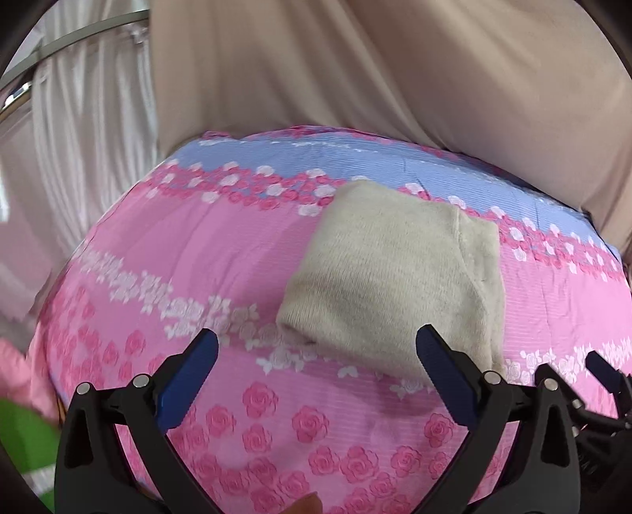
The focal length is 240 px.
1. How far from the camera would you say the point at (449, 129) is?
The distance from the camera to the point at (449, 129) is 45.1 cm.
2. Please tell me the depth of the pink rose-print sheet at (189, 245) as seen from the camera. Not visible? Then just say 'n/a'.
The estimated depth of the pink rose-print sheet at (189, 245) from the camera is 31.8 cm.
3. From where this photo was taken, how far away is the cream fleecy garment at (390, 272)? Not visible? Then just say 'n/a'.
Seen from the camera, the cream fleecy garment at (390, 272) lies at a depth of 20.1 cm.
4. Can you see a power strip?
no
